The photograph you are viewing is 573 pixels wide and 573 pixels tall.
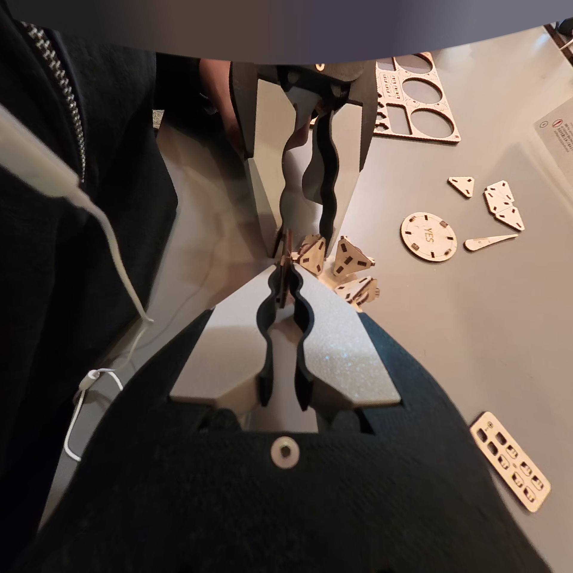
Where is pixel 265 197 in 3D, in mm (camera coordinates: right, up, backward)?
(-13, 56, -153)

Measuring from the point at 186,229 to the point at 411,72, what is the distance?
14.75 inches

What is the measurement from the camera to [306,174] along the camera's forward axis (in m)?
0.21

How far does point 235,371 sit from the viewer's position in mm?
71

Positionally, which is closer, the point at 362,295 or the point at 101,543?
the point at 101,543

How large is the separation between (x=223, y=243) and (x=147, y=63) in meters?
0.13

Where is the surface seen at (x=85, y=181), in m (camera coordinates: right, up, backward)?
(-0.108, 0.056, -0.129)

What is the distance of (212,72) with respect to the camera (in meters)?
0.18

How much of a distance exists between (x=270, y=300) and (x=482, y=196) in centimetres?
28.1

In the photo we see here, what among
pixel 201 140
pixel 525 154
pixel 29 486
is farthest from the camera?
pixel 525 154

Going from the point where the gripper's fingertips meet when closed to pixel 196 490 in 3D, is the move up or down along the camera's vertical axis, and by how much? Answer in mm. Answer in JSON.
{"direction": "down", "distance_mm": 52}

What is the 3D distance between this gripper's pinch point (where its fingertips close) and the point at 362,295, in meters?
0.06

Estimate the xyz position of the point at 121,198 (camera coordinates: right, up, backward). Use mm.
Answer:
(-117, 62, -171)

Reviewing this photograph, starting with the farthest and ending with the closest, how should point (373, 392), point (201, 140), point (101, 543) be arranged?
point (201, 140) → point (373, 392) → point (101, 543)

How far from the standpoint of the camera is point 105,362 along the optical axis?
160 millimetres

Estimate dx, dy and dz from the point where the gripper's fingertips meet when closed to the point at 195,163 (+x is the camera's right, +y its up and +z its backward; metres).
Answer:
(-0.087, 0.103, -0.078)

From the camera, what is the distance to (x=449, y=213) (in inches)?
9.46

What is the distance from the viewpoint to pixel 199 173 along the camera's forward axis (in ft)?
0.75

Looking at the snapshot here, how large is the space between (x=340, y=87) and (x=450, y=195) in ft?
0.55

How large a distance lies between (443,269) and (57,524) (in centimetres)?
25.7

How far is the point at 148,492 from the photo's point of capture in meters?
0.04

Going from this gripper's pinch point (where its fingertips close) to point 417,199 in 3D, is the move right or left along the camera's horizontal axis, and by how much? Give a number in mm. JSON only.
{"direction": "right", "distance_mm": 133}

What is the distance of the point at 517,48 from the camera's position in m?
0.38

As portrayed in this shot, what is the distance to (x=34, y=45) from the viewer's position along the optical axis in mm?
89

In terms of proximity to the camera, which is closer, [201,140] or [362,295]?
[362,295]

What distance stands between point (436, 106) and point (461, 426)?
38.0 centimetres
